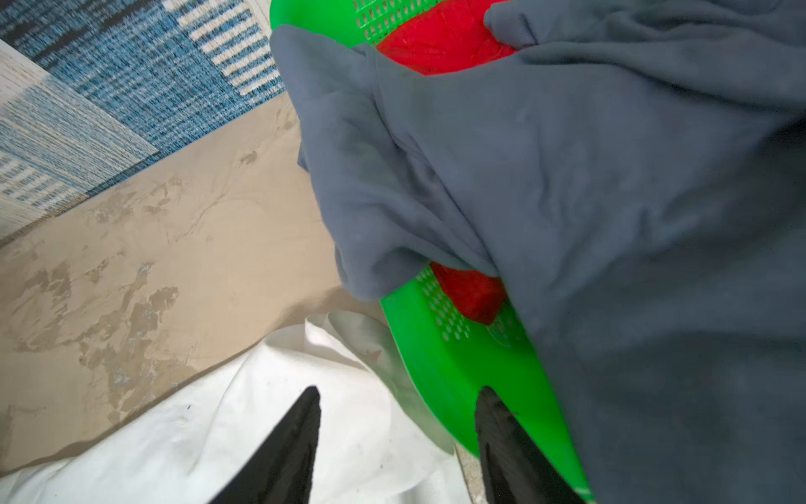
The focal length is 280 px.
1. If you faced the camera, which of your ears, right or left, would be nearer to the white cloth located at (x=177, y=454)?
A. left
B. right
B.
2. Suppose someone pokes the white cloth located at (x=177, y=454) so it slides right in the picture; does it go away from the centre or toward the centre of the frame?
A. toward the centre
B. away from the centre
A.
